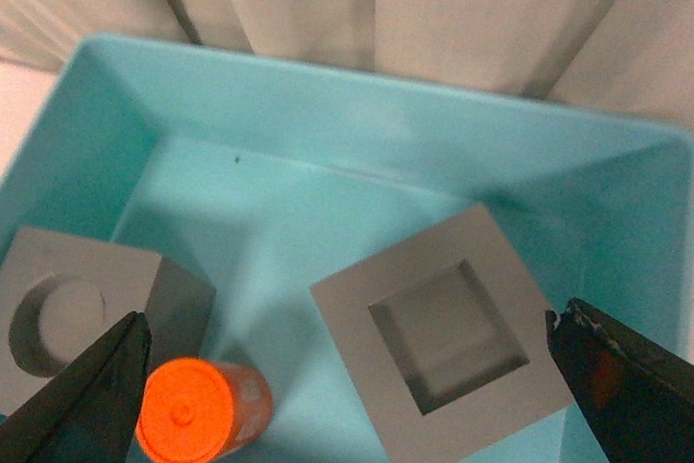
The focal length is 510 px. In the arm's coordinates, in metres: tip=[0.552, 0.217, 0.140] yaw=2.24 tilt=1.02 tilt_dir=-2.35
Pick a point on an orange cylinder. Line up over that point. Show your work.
Orange cylinder: at (190, 413)
Where the gripper would land: (362, 396)
Offset right in the image ≈ -0.073 m
Offset up in the image ≈ -0.007 m
Image right, in the arm's axes = (cos(yaw), sin(yaw)) = (cos(2.24), sin(2.24)) = (-0.620, 0.784)
Image up, in the arm's axes = (-sin(yaw), cos(yaw)) = (-0.784, -0.620)
Move = offset right × image right + offset up × image up = -0.073 × (-0.620, 0.784) + (-0.007) × (-0.784, -0.620) = (0.051, -0.053) m
Goal = tip + move = (0.552, 0.217) + (0.051, -0.053) = (0.603, 0.164) m
Length of the move = √(0.051² + (-0.053)²) = 0.074 m
Lined up before moving (within 0.02 m)? 0.074 ≥ 0.02, so no
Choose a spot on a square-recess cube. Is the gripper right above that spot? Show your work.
Square-recess cube: at (448, 335)
Where the gripper would land: (362, 396)
Offset right in the image ≈ 0.038 m
Offset up in the image ≈ 0.024 m
Image right, in the arm's axes = (cos(yaw), sin(yaw)) = (cos(2.24), sin(2.24)) = (-0.620, 0.784)
Image up, in the arm's axes = (-sin(yaw), cos(yaw)) = (-0.784, -0.620)
Move = offset right × image right + offset up × image up = 0.038 × (-0.620, 0.784) + 0.024 × (-0.784, -0.620) = (-0.042, 0.015) m
Goal = tip + move = (0.552, 0.217) + (-0.042, 0.015) = (0.510, 0.232) m
Length of the move = √((-0.042)² + 0.015²) = 0.045 m
Lined up (within 0.02 m)? 0.045 ≥ 0.02, so no
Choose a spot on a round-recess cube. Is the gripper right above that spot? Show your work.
Round-recess cube: at (62, 323)
Where the gripper would land: (362, 396)
Offset right in the image ≈ -0.155 m
Offset up in the image ≈ 0.038 m
Image right, in the arm's axes = (cos(yaw), sin(yaw)) = (cos(2.24), sin(2.24)) = (-0.620, 0.784)
Image up, in the arm's axes = (-sin(yaw), cos(yaw)) = (-0.784, -0.620)
Move = offset right × image right + offset up × image up = -0.155 × (-0.620, 0.784) + 0.038 × (-0.784, -0.620) = (0.066, -0.145) m
Goal = tip + move = (0.552, 0.217) + (0.066, -0.145) = (0.618, 0.072) m
Length of the move = √(0.066² + (-0.145)²) = 0.159 m
Lined up (within 0.02 m)? 0.159 ≥ 0.02, so no
